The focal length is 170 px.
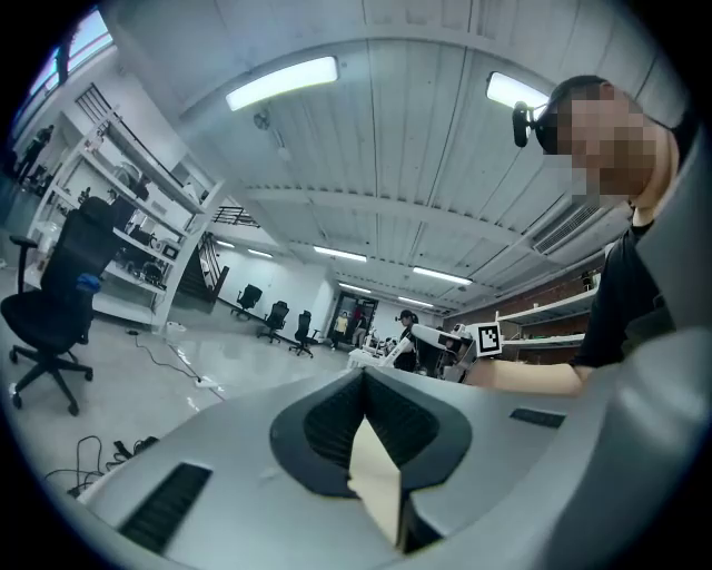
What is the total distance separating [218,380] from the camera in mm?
1694

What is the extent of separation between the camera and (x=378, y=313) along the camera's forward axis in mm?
4880

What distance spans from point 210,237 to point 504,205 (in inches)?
321.78

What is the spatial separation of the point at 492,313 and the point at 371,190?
13.282 feet

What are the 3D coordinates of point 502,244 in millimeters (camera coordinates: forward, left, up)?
(2206, -2290, 619)

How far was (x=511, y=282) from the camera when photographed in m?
3.067

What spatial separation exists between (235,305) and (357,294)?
4056mm

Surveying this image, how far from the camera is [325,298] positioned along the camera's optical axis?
4909 mm

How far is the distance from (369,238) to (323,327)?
3.006 meters

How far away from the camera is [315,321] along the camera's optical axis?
467.7cm

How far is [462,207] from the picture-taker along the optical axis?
1920 millimetres

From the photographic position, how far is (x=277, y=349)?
3.823m

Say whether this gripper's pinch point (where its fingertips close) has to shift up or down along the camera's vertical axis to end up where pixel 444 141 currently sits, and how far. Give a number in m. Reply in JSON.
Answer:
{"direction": "up", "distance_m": 1.413}

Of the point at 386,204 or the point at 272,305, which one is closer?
the point at 386,204

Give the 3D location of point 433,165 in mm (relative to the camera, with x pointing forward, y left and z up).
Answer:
(1529, -795, 1279)

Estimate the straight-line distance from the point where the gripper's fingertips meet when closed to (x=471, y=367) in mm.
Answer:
274

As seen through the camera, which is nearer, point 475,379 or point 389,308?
point 475,379

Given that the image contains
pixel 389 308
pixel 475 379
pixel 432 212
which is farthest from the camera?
pixel 389 308

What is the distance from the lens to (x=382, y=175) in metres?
1.877

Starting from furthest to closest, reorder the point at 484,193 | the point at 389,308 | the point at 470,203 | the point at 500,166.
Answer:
the point at 389,308 > the point at 470,203 > the point at 484,193 > the point at 500,166

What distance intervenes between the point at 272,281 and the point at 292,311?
3.718 ft

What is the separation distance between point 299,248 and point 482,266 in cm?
443.8

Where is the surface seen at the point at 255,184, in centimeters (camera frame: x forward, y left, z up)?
(256.1, 193.9, 182.7)

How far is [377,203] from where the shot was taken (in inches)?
88.22

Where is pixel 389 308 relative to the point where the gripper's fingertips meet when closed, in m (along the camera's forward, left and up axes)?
(4.760, -0.869, -0.719)

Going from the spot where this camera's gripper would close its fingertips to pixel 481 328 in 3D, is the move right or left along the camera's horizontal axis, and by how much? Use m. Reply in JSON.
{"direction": "right", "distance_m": 0.220}

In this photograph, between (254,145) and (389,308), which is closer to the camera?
(254,145)
